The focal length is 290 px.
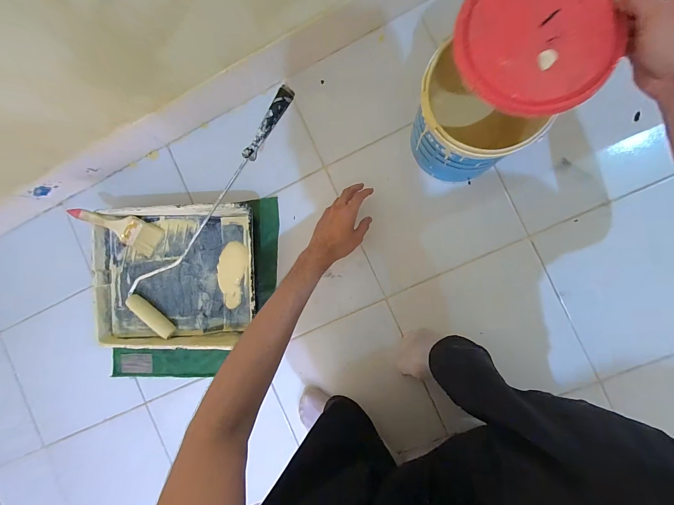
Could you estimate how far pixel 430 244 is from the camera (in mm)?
671

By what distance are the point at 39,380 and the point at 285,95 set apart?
3.041ft

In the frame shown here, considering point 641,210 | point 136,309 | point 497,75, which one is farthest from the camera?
point 136,309

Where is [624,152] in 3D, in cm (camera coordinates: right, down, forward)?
(49.9, -17.3, 50.8)

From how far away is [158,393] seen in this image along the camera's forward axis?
2.249 ft

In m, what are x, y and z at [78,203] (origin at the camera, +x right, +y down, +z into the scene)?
(-0.602, -0.114, 0.680)

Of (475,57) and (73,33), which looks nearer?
(475,57)

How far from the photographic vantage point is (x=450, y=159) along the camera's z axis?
45.6cm

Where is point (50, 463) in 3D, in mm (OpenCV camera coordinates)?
(-746, 550, 761)

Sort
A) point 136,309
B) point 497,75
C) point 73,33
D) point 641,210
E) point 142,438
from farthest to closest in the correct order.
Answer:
point 142,438 → point 136,309 → point 641,210 → point 73,33 → point 497,75

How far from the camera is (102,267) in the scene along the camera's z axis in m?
0.61

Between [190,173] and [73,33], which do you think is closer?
[73,33]

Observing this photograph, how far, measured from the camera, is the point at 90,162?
0.61m

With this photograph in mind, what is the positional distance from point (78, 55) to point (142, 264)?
37.3 centimetres

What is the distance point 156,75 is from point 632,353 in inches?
37.14

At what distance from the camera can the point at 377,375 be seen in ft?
1.94

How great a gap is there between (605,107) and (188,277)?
0.87m

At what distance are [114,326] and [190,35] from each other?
588 millimetres

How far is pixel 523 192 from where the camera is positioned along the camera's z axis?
557mm

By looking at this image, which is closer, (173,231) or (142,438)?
(173,231)

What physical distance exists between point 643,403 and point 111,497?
1.36 meters

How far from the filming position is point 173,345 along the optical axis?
0.59 meters

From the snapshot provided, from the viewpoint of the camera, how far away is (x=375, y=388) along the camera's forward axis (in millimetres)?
593
